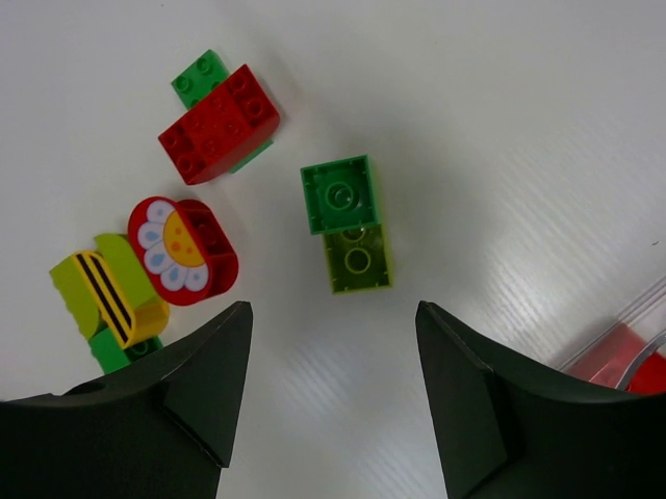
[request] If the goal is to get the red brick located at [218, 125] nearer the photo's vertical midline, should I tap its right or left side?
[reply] left
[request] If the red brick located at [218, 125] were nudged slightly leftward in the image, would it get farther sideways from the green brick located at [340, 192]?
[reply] yes
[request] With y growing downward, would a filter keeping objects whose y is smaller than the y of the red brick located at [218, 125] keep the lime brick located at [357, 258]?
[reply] no
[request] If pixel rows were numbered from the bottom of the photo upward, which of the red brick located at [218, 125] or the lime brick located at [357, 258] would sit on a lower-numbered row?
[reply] the lime brick
